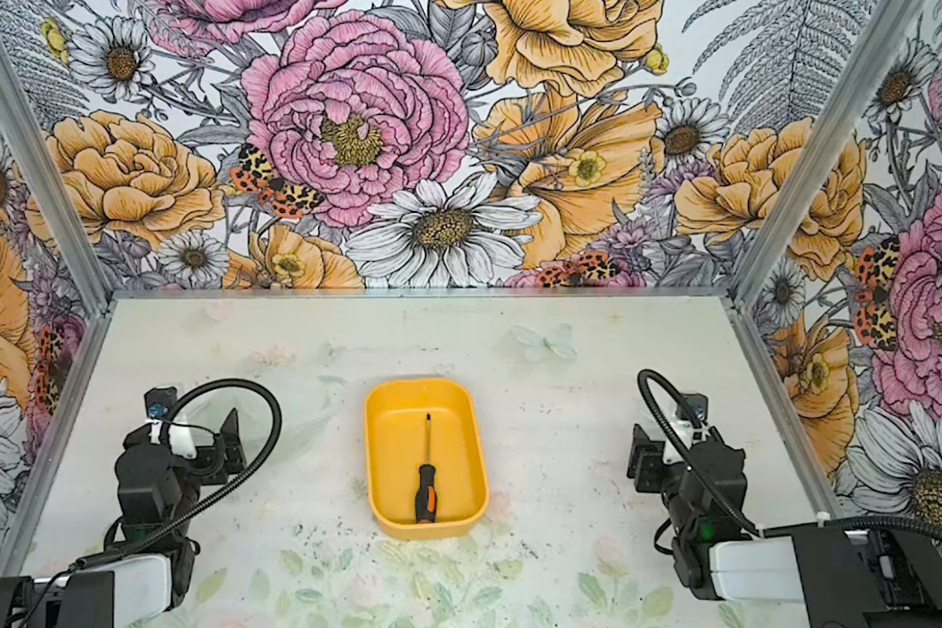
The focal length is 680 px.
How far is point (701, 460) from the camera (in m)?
0.739
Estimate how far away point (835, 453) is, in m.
1.034
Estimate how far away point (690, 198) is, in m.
1.130
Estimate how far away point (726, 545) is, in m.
0.688
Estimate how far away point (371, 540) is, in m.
0.936
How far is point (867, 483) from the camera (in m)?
0.967
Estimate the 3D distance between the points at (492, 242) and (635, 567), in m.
0.583
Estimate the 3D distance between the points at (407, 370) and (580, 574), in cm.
41.5
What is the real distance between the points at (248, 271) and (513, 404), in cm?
54.2
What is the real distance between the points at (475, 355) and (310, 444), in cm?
32.5
